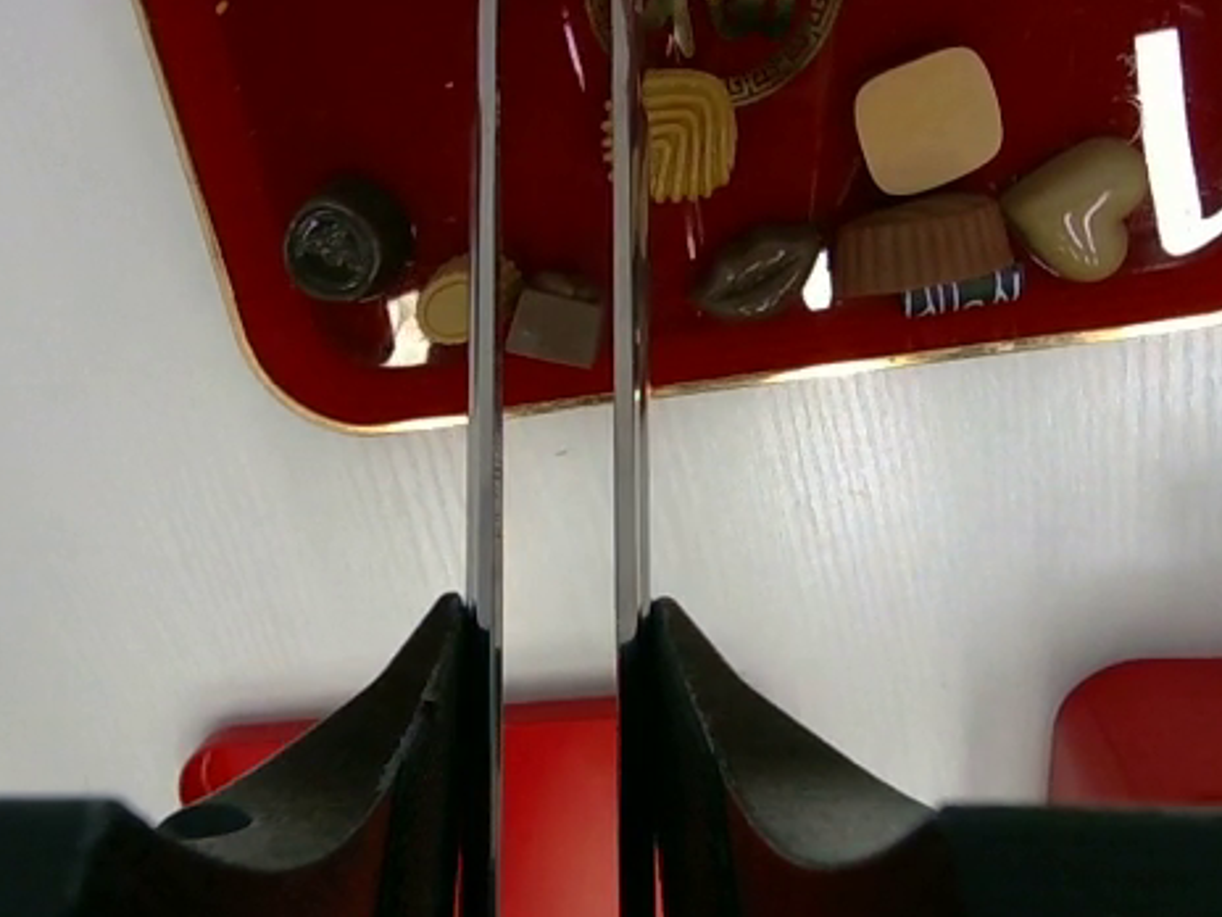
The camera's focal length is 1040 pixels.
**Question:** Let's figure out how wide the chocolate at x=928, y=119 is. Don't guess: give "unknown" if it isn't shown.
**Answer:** 28mm

